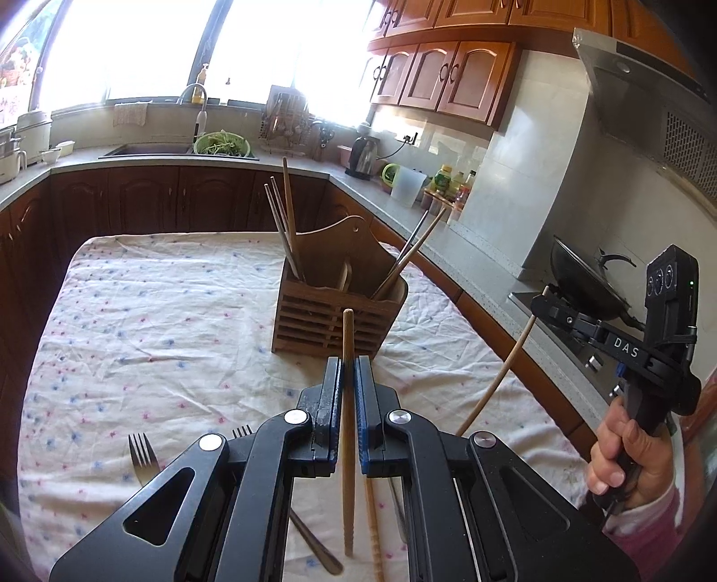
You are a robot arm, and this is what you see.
(1) Which is nearer to the camera, would you say: the loose chopstick @ x=372, y=519 or the slatted wooden holder @ x=334, y=309? Tell me briefly.
Solution: Looks like the loose chopstick.
(2) For this image, is the cloth-covered worktop @ x=157, y=314 less than 0.2 meters away from the camera? Reply YES or NO.
Solution: NO
(3) Do you think the point at x=415, y=194 or the point at x=553, y=257 is closer to the camera? Answer in a sentence.
Solution: The point at x=553, y=257 is in front.
(4) Less than 2 meters from the camera: is that where the point at x=374, y=64 is? Reply YES or NO.
Solution: YES
